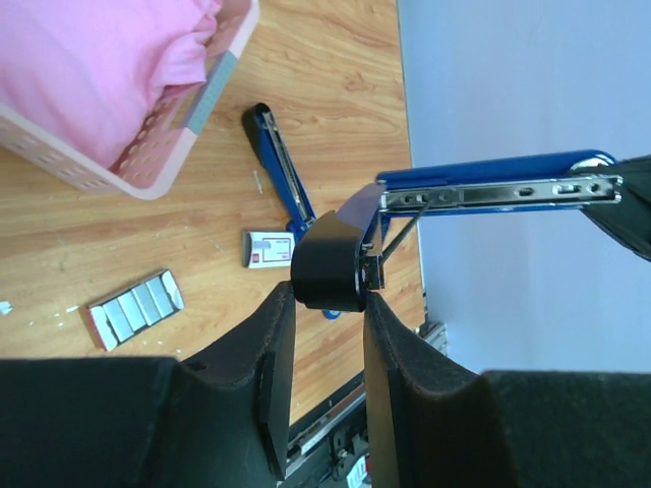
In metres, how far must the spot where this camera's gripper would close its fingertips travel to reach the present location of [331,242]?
0.02

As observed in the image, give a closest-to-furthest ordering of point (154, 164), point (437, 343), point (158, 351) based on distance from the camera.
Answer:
point (154, 164)
point (158, 351)
point (437, 343)

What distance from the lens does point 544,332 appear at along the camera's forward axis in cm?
74.4

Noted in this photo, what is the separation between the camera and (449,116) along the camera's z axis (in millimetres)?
771

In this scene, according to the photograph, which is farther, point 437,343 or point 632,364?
point 437,343

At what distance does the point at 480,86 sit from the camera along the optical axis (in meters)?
0.73

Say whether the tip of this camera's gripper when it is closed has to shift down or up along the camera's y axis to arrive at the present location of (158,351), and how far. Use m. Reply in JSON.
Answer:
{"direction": "down", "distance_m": 0.074}

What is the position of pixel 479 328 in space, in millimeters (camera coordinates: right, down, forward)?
(306, 168, 821)

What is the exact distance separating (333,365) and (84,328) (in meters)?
0.33

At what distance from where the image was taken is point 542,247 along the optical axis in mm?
717

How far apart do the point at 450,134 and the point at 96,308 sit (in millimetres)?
683

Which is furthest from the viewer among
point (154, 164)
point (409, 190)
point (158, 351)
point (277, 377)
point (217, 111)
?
point (217, 111)

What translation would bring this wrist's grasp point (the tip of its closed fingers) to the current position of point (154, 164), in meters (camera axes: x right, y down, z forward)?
(-0.124, -0.077, 0.129)

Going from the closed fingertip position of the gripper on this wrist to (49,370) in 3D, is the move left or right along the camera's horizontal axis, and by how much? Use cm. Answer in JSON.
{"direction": "left", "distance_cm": 2.3}

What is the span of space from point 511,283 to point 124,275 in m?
0.68

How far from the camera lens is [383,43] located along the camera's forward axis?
2.171 feet

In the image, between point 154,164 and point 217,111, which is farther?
point 217,111

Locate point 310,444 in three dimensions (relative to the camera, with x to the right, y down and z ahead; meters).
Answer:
(-0.027, 0.256, 0.513)

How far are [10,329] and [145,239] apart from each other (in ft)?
0.38

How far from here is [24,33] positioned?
233 millimetres

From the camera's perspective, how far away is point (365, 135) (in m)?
0.62

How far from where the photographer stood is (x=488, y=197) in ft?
0.78

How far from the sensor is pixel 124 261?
329 millimetres

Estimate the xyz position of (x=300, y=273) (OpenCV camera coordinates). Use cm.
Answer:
(-1.1, 0.9, 14.1)

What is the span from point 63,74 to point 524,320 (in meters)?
0.79

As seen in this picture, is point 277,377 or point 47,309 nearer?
point 277,377

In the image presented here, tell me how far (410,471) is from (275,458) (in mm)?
34
